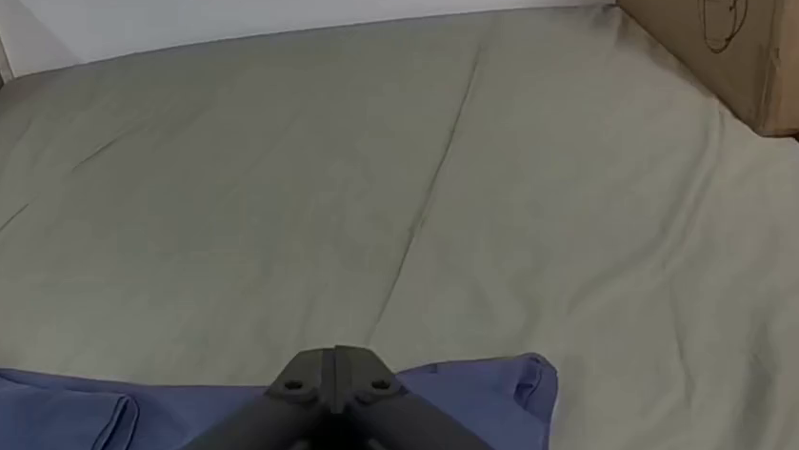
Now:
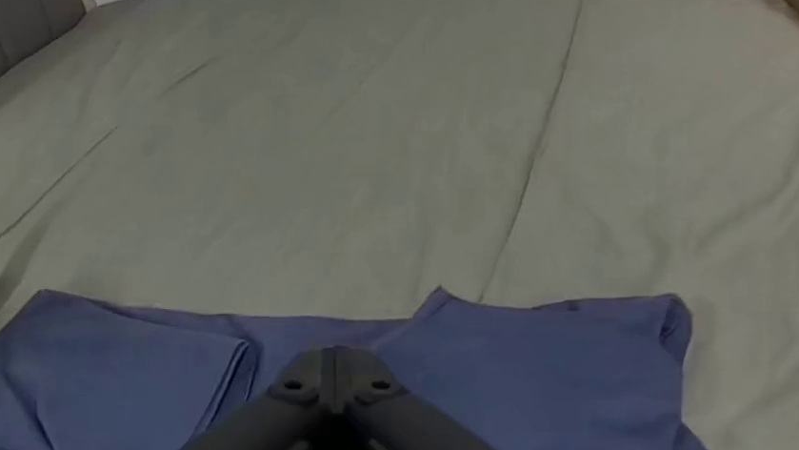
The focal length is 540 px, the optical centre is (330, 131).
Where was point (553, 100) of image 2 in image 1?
[438, 171]
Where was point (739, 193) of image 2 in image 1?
[614, 249]
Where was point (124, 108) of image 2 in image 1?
[35, 184]
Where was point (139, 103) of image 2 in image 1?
[50, 179]
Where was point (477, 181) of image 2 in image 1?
[360, 252]
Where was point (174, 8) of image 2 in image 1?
[87, 82]
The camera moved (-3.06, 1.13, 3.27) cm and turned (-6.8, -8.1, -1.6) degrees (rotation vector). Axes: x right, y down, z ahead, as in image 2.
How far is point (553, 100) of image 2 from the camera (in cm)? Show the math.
Match in image 1: (438, 171)
Lens distortion: too large to triangulate
Estimated depth ≈ 50.4 cm
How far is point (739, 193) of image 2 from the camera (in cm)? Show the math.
Match in image 1: (614, 249)
Lens distortion: too large to triangulate
Estimated depth ≈ 34.2 cm
